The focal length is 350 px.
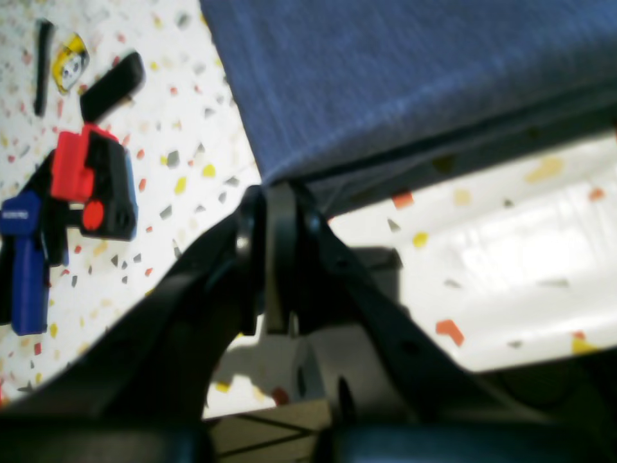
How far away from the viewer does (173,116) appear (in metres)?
0.259

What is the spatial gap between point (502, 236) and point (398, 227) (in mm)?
43

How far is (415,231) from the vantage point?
0.567 ft

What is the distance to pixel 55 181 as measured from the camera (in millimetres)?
253

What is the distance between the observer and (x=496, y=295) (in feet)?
0.509

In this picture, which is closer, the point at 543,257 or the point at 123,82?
the point at 543,257

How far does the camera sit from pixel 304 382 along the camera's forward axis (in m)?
0.183

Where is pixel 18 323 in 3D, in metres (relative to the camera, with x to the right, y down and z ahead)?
(-0.236, 0.075, 0.260)

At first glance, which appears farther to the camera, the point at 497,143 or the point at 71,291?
the point at 71,291

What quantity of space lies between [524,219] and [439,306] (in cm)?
5.1

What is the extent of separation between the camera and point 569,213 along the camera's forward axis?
5.93 inches

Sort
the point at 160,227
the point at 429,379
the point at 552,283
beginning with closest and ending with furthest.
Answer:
the point at 429,379, the point at 552,283, the point at 160,227

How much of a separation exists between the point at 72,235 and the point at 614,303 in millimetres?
350

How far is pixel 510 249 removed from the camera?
15.7cm

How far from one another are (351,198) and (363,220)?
14 mm

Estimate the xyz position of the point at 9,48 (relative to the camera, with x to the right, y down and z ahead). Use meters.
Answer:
(-0.362, -0.223, 0.388)

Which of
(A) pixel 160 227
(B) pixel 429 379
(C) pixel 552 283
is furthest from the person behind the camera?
(A) pixel 160 227

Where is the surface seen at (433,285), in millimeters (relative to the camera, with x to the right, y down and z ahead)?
(56, 24, 165)

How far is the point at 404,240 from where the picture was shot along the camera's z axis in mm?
174

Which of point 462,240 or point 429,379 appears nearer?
point 429,379

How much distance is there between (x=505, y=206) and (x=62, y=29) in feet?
1.439

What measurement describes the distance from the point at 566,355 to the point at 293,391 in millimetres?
121

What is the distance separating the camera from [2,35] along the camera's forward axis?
1.311 ft
